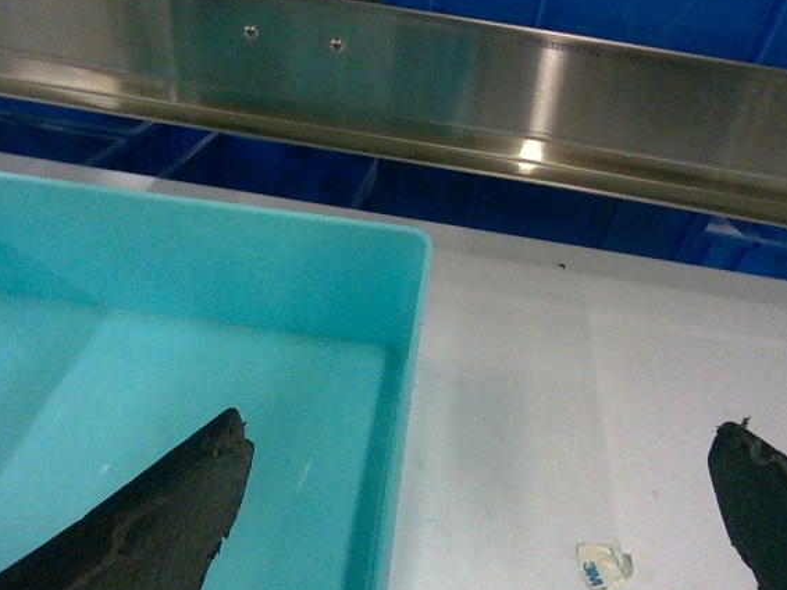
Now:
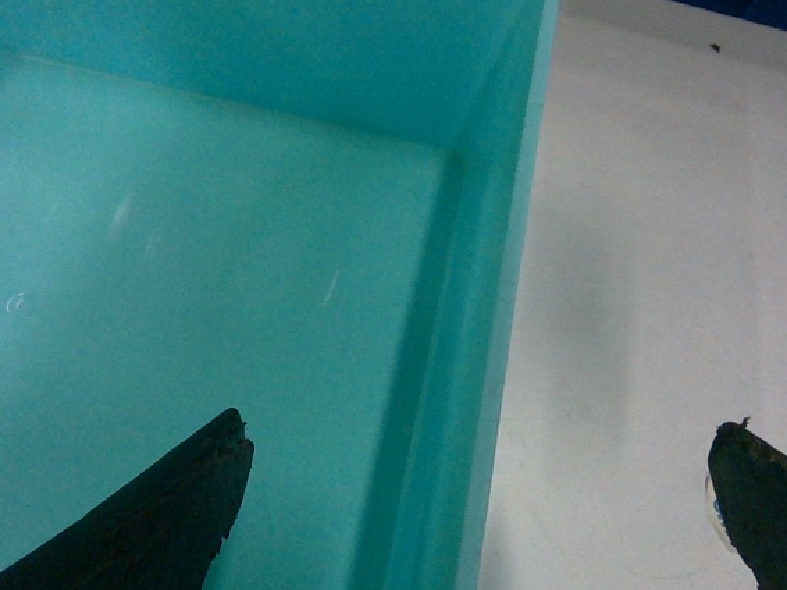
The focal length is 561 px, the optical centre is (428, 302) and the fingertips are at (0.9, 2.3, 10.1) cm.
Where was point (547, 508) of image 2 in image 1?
[468, 578]
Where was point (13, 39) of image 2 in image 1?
[106, 300]
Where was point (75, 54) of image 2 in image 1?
[146, 306]
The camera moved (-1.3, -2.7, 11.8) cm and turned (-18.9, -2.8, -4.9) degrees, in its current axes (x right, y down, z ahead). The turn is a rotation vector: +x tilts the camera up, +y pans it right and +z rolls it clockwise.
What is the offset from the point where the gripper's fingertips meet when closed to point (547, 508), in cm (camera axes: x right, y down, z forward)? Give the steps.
Match in image 1: (468, 578)
Lens distortion: small
Without the rotation = (468, 578) rotated by (18.9, 2.8, 4.9) degrees = (477, 378)
Shift in y = 378 - 508 = -130 px
Pixels from centre = 378 - 302 = 76 px
Depth = (focal length * move down - pixels from centre * move ahead) / shift = (561 * (-2.7) - 76 * 11.8) / (-130) = (-1514.7 - 896.8) / (-130) = -2411.5 / (-130) = 18.6 cm
Right of the camera = (x - centre x) * depth / focal length = (547 - 428) * 18.6 / 561 = 3.9 cm
Down from the camera = (y - centre y) * depth / focal length = (508 - 302) * 18.6 / 561 = 6.8 cm
From the fingertips = (right, down, depth) - fingertips = (3.9, 6.8, 18.6) - (0.9, 2.3, 10.1) = (3.0, 4.5, 8.5) cm
Would the fingertips close on that exact spot? no
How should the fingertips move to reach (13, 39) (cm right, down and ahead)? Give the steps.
Match in image 1: (106, 300)
Lens distortion: small
Without the rotation = (106, 300) rotated by (18.9, 2.8, 4.9) degrees = (132, 82)
Shift in x = 132 - 13 = 119 px
Pixels from centre = 132 - 428 = -296 px
Depth = (focal length * move right - pixels from centre * move ahead) / shift = (561 * (-1.3) - (-296) * 11.8) / 119 = (-729.3 - (-3492.8)) / 119 = 2763.5 / 119 = 23.2 cm
Right of the camera ~ -17.3 cm
Down from the camera ~ -11.0 cm
From the fingertips = (right, down, depth) - fingertips = (-17.3, -11.0, 23.2) - (0.9, 2.3, 10.1) = (-18.2, -13.3, 13.1) cm
Would the fingertips close on that exact spot? no
